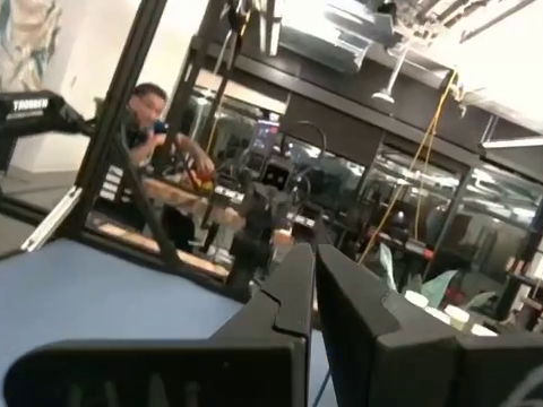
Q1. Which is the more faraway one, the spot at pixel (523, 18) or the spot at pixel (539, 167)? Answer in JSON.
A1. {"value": "spot at pixel (539, 167)"}

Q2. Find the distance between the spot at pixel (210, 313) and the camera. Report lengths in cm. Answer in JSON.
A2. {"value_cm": 68}

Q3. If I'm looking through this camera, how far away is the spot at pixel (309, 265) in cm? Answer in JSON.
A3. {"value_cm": 9}

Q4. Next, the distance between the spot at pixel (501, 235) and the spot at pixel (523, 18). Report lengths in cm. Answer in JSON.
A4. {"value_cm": 249}

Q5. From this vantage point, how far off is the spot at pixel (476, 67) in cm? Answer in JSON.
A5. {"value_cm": 375}

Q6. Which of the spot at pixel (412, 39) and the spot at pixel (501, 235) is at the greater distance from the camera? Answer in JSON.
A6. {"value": "spot at pixel (501, 235)"}

